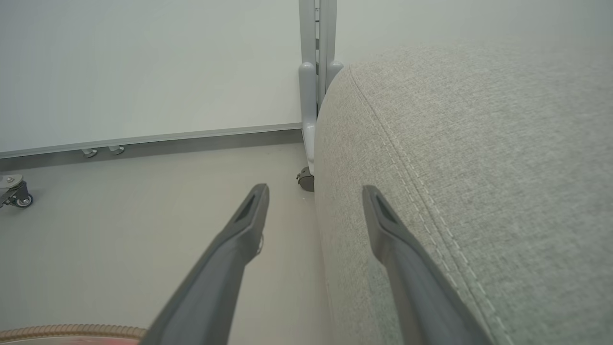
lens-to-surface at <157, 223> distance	51.7 cm.
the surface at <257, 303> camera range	39.0 cm.
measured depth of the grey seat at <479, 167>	12.2 cm.
